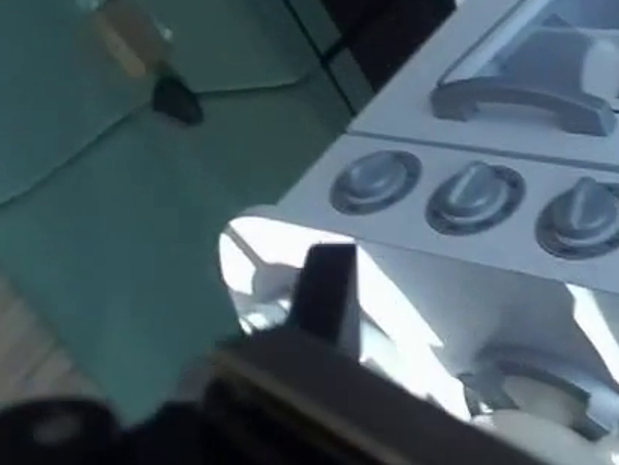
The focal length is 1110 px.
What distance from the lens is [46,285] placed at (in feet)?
7.874

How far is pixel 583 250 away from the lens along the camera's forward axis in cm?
55.5

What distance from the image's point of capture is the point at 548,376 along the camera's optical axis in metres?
0.589

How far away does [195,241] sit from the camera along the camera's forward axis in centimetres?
250.4

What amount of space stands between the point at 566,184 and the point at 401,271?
0.106 m

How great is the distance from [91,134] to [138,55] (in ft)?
0.757

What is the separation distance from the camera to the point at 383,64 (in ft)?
7.075

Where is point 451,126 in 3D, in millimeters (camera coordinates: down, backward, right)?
(-66, -684, 89)

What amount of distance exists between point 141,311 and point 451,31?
1797 millimetres

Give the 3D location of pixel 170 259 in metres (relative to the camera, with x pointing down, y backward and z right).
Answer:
(0.055, -2.490, -0.296)

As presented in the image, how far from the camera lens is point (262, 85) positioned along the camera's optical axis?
81.98 inches

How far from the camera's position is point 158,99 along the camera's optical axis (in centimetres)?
232.9

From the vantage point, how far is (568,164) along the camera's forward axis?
61.3 centimetres

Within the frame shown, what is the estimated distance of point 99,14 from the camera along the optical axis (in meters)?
2.172

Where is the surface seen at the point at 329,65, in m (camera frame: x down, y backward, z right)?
(-0.310, -2.058, 0.038)
